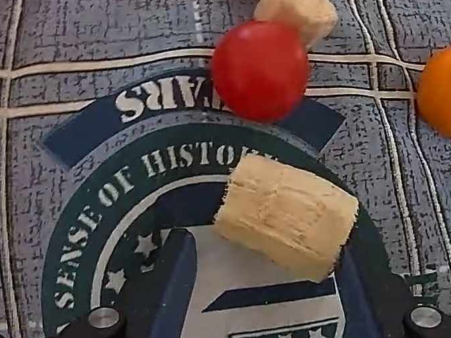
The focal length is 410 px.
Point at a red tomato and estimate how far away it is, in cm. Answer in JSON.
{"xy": [259, 69], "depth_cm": 12.4}
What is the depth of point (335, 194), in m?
0.112
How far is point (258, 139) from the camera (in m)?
0.142
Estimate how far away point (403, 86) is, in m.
0.161
